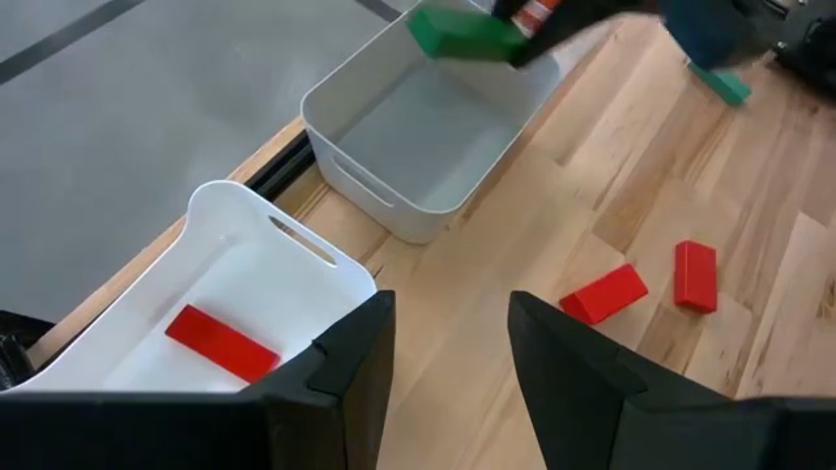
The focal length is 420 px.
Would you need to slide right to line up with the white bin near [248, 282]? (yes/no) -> No
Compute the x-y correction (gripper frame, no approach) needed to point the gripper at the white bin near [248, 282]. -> 0.143 meters left; 0.087 meters down
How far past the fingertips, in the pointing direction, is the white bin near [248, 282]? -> 0.196 meters
